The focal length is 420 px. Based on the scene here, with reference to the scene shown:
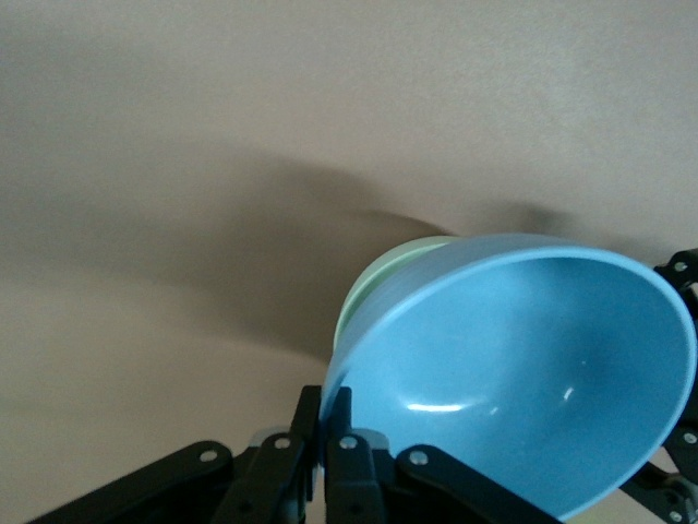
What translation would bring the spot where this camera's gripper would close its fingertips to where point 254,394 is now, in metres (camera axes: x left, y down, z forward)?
(0.066, 0.037, 0.163)

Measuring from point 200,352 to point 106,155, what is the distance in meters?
0.145

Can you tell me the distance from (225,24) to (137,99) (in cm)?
6.4

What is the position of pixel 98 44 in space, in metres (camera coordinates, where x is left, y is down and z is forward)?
(0.135, -0.118, 0.222)

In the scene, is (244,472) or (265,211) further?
(265,211)

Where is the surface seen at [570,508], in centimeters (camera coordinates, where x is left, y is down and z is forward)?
(-8.7, 9.6, 16.7)

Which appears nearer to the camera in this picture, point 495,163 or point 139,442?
point 495,163

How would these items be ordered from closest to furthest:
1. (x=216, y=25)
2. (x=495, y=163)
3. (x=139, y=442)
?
1. (x=216, y=25)
2. (x=495, y=163)
3. (x=139, y=442)

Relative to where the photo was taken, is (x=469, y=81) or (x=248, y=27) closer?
(x=248, y=27)

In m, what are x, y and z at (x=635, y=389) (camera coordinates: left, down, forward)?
(-0.108, 0.047, 0.160)

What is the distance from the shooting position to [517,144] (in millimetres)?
264

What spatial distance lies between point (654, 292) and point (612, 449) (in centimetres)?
7.2

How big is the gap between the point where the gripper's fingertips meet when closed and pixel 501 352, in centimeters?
8.9

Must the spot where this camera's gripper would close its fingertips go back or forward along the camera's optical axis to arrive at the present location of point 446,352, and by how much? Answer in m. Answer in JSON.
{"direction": "forward", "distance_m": 0.033}

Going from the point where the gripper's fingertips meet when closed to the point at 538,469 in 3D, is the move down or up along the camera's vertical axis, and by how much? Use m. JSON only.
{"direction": "down", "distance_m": 0.026}

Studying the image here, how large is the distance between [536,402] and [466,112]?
0.167 metres

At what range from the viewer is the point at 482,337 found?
0.196m

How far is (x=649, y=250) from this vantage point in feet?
1.001

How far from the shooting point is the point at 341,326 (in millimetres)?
237

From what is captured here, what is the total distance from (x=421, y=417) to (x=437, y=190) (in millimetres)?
142

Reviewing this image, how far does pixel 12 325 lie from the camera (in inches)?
11.23

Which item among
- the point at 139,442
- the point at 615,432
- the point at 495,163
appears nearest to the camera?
the point at 615,432

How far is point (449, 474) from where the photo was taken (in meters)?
0.103

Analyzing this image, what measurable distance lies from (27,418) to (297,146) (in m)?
0.290

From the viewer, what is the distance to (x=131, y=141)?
244 millimetres

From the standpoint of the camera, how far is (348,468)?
10.2 cm

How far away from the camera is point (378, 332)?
122 millimetres
